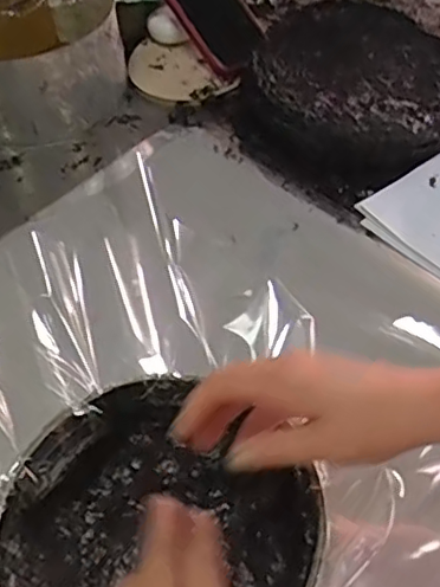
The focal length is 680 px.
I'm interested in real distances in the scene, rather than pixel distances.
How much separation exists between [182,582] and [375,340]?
0.259m

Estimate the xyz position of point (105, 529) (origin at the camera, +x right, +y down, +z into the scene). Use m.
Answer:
(-0.070, 0.145, 0.434)

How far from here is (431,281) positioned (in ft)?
1.753

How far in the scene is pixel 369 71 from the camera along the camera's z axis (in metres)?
0.664

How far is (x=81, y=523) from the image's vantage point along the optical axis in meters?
0.437

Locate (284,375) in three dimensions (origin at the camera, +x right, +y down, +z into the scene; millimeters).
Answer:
(31, 40, 330)

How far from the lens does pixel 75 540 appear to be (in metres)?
0.431

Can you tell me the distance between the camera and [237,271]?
1.854ft

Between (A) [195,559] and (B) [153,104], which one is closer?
(A) [195,559]

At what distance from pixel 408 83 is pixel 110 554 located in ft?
1.629

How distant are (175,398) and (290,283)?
15.3 centimetres

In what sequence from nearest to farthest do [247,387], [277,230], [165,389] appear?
1. [247,387]
2. [165,389]
3. [277,230]

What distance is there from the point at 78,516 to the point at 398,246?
12.70 inches

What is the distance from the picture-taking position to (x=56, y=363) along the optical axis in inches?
17.71

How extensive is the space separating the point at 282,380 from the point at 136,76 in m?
0.524

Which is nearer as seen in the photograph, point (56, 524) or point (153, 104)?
point (56, 524)

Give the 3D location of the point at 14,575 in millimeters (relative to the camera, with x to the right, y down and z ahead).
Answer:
(-112, 155, 392)

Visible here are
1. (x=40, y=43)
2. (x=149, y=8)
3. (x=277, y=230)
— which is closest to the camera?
(x=277, y=230)

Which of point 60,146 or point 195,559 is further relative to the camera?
point 60,146

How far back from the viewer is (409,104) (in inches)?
24.84

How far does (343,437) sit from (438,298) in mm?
247

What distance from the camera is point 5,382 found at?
1.518 feet

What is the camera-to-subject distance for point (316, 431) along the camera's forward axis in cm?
32.1
